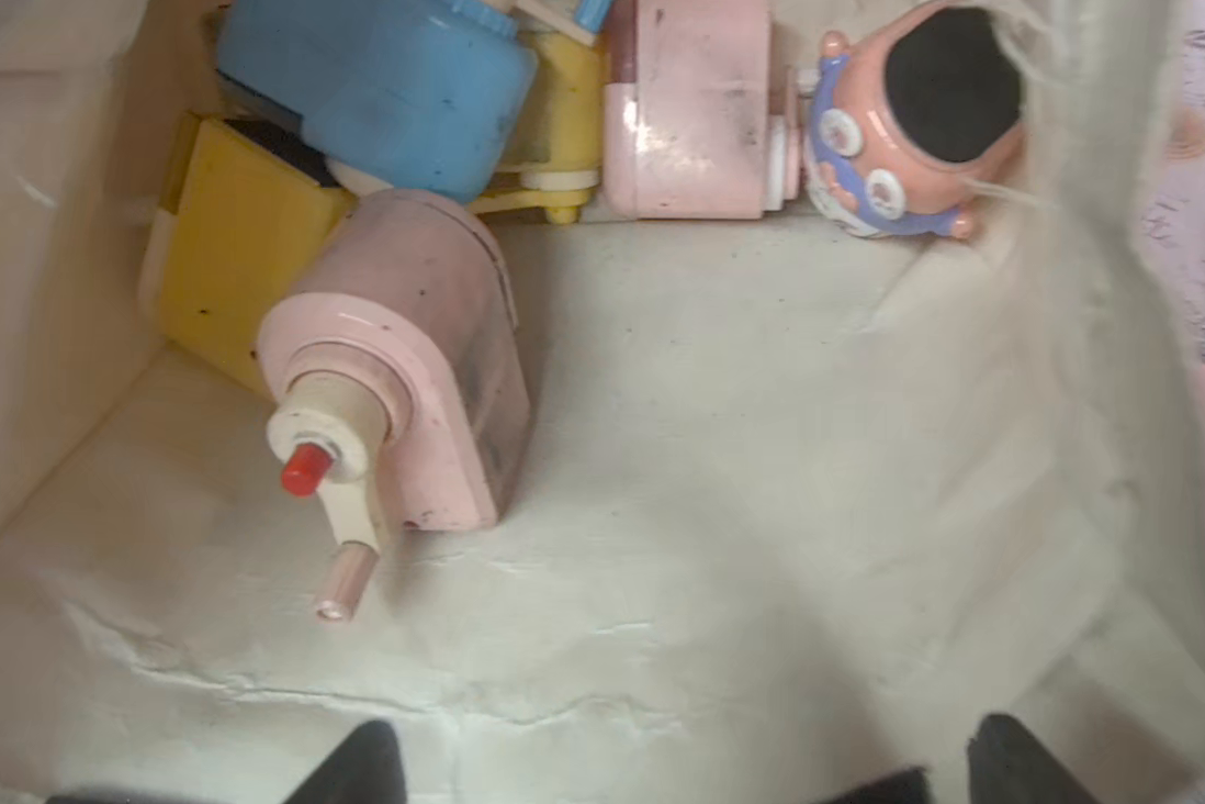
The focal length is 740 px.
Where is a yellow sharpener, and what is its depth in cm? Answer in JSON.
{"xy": [257, 202], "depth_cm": 25.6}
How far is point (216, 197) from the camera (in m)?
0.26
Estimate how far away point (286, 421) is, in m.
0.19
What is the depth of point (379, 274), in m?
0.21
